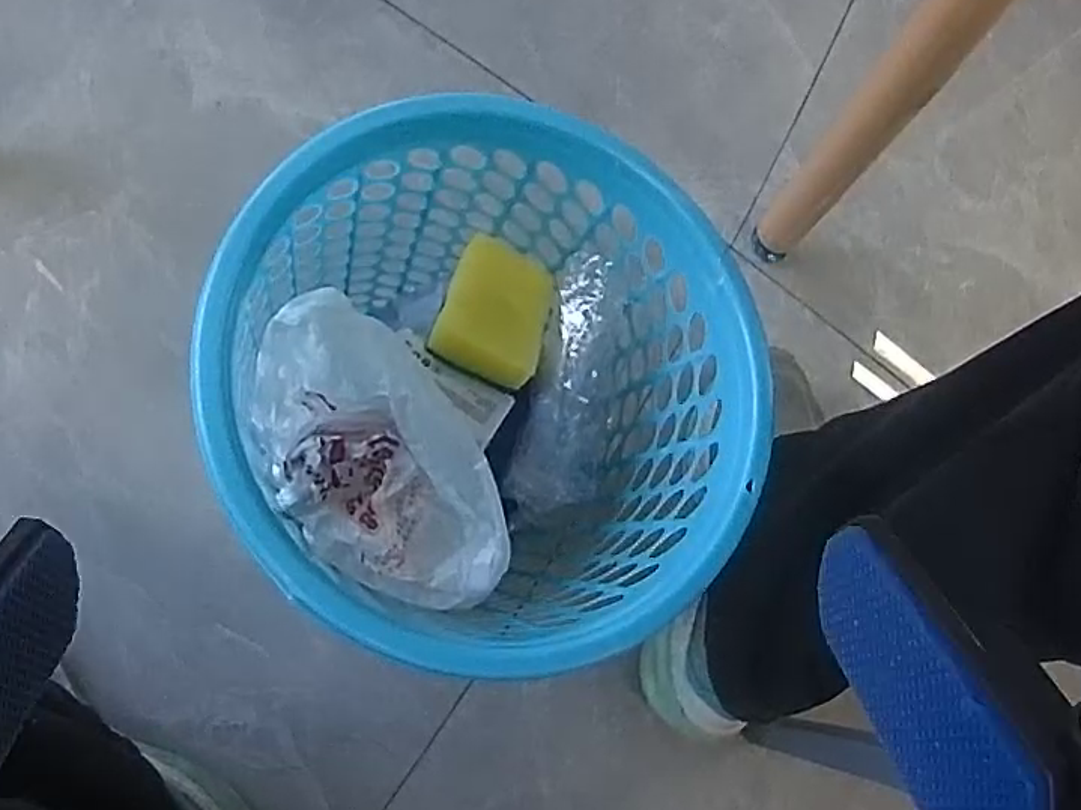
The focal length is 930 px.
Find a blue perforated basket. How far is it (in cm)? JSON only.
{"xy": [710, 426], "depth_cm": 45.2}
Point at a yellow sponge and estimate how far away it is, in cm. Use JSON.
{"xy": [495, 307], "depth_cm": 50.2}
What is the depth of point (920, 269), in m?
0.793
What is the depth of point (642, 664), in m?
0.602
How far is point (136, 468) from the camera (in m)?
0.590
